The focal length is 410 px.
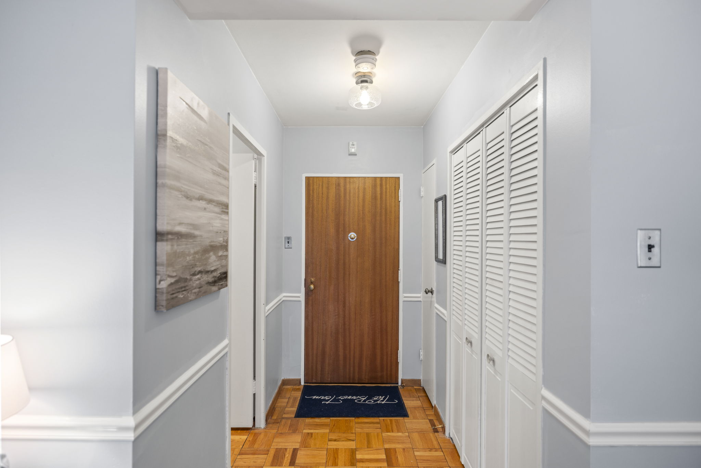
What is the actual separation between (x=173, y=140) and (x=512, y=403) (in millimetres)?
1622

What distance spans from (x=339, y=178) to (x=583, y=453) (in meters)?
2.89

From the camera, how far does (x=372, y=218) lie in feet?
12.1

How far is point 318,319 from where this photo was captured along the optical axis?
3.71 metres

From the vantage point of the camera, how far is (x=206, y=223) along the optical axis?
5.13ft

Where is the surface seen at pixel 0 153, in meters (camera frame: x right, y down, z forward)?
(-0.98, -0.22, 1.14)

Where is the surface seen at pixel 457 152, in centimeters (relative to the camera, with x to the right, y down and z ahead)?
(67, -51, 256)

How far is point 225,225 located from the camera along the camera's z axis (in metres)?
1.79

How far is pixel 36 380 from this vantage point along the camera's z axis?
1132 millimetres

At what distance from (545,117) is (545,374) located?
873 millimetres

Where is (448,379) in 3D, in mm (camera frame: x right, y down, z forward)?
(651, 967, 2697)

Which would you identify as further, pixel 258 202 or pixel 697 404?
pixel 258 202

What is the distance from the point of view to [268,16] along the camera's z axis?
4.92 feet

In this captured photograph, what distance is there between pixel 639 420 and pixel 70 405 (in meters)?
1.60

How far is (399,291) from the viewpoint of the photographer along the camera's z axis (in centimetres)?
370

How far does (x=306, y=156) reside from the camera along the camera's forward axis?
147 inches

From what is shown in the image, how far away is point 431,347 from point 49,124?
9.41 feet

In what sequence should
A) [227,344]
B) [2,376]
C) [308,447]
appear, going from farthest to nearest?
[308,447], [227,344], [2,376]

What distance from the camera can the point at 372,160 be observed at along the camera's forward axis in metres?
3.71

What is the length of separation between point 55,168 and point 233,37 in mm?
1254

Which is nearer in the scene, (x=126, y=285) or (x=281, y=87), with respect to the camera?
(x=126, y=285)

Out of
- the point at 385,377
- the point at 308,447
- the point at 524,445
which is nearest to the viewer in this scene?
the point at 524,445
